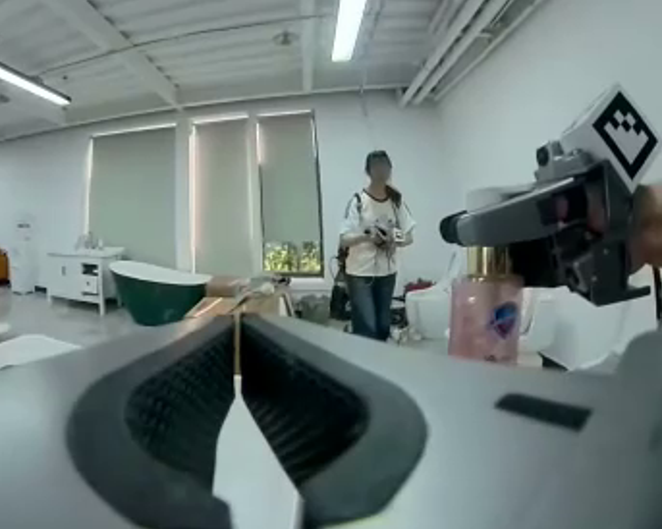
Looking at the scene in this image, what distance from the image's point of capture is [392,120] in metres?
3.39

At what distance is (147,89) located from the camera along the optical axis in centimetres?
262.7

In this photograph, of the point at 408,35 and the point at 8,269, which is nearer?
the point at 408,35

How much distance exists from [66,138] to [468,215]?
16.635ft

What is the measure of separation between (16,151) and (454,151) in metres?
6.62

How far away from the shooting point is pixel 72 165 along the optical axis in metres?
2.94

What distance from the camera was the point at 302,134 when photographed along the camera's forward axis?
3397mm

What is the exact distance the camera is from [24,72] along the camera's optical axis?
4.741 ft

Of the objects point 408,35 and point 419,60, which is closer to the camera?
point 408,35

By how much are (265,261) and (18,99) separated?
375.7 cm

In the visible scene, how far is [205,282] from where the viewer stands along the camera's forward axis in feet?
9.02

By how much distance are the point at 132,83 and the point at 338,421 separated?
3.86 m

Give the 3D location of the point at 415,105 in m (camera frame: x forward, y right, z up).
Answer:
(3.378, 1.165, 1.896)

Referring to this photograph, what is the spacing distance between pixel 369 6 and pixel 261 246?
279.5 cm

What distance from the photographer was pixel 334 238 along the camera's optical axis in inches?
141.15

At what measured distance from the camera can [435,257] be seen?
3.66m

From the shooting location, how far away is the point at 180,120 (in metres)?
3.10

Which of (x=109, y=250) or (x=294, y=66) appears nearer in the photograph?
(x=294, y=66)

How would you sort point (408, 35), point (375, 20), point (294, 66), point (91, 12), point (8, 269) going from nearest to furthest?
1. point (91, 12)
2. point (375, 20)
3. point (408, 35)
4. point (294, 66)
5. point (8, 269)

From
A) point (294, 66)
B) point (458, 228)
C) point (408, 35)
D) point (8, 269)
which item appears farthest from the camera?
point (8, 269)

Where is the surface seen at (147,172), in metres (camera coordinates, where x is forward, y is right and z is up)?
(3.203, -2.409, 1.143)

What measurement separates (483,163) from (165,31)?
325.2 centimetres

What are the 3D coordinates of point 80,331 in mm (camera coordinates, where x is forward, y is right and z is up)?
(2397, -2510, -891)
